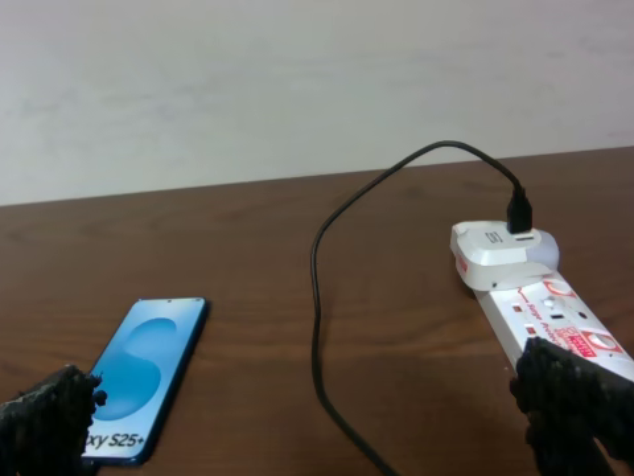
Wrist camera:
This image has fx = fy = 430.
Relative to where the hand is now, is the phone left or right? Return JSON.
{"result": "left"}
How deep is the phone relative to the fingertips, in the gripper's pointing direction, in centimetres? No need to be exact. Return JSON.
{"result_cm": 19}
